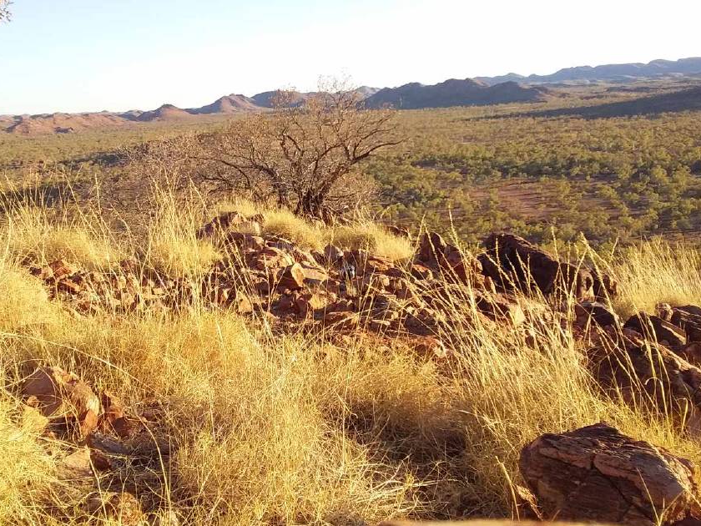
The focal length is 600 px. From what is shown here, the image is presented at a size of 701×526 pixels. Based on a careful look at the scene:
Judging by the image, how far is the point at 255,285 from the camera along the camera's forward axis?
460 cm

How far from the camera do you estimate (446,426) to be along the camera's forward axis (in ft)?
9.23

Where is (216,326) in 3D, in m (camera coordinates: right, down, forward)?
(-0.71, 0.33, 3.15)

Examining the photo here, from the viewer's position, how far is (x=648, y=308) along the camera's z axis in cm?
470

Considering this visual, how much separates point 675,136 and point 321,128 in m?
27.2

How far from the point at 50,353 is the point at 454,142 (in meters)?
37.4

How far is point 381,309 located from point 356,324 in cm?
38

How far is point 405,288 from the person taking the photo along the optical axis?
461 cm

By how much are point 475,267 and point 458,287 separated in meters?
1.23

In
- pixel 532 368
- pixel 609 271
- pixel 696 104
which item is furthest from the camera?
pixel 696 104

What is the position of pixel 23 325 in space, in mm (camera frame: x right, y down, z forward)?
(-1866, 355, 3337)

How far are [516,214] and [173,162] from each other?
10.3 metres

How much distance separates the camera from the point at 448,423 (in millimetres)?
2817

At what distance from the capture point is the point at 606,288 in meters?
5.05

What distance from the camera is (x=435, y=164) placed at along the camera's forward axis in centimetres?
2995

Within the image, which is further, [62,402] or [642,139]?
[642,139]

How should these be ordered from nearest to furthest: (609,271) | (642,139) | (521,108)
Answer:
(609,271), (642,139), (521,108)

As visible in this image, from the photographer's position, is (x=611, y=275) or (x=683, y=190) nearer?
(x=611, y=275)

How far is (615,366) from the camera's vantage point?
318 centimetres

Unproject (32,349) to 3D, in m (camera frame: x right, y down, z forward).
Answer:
(-1.67, 0.45, 3.07)

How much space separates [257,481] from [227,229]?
14.8 ft

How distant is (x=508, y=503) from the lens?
2238mm

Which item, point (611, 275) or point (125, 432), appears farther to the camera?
point (611, 275)
